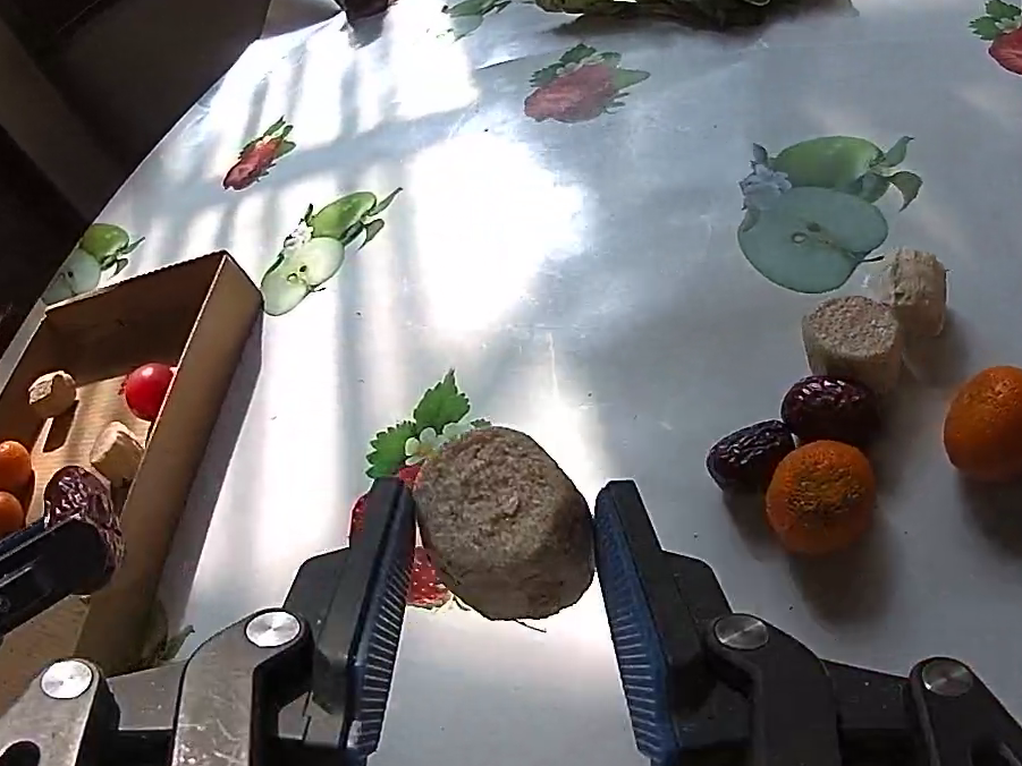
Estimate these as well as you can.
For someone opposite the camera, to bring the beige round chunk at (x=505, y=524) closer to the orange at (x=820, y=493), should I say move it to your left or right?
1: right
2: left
2

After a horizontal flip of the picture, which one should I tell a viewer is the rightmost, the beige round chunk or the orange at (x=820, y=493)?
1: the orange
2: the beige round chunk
2

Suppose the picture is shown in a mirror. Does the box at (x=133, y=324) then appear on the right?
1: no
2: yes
2

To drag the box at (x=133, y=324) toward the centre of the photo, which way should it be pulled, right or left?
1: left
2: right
2

